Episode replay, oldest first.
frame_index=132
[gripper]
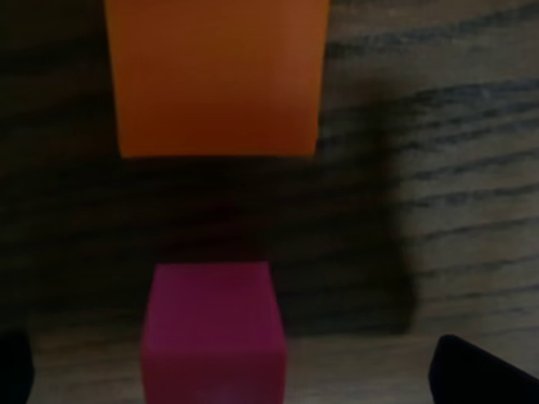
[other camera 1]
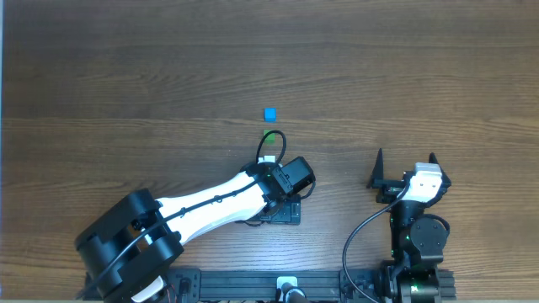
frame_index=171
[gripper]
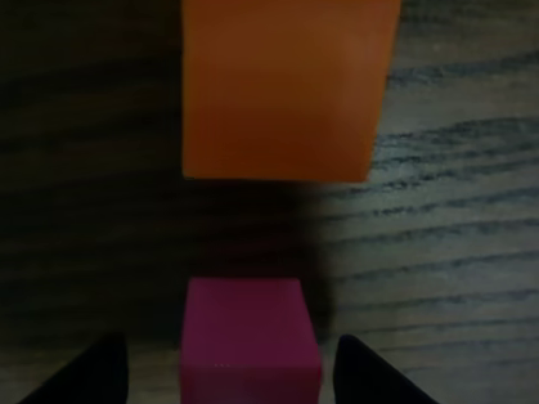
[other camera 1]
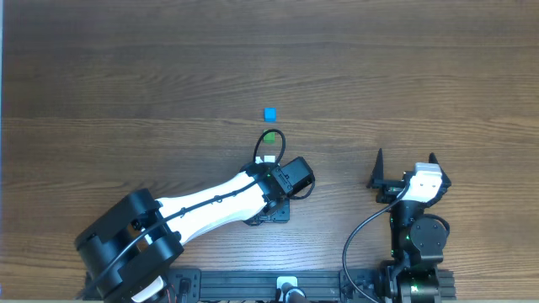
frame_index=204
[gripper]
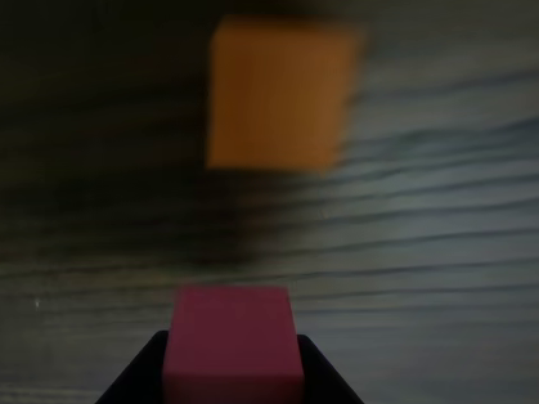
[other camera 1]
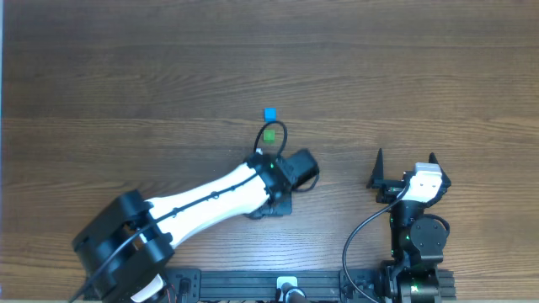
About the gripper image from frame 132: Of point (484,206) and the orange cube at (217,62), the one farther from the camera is point (484,206).
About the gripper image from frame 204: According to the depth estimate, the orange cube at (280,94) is 8 cm from the camera.
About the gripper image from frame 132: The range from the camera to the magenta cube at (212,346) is 7 cm.
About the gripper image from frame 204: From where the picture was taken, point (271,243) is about 13 cm away.
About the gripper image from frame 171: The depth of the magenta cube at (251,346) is 8 cm.
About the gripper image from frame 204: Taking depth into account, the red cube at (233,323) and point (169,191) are 5 cm apart.
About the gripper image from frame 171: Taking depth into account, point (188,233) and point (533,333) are 9 cm apart.
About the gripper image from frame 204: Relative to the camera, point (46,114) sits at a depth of 11 cm.
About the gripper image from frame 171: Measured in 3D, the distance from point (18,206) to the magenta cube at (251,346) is 6 cm.
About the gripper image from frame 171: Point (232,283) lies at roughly 9 cm from the camera.
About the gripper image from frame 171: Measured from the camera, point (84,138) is 8 cm away.
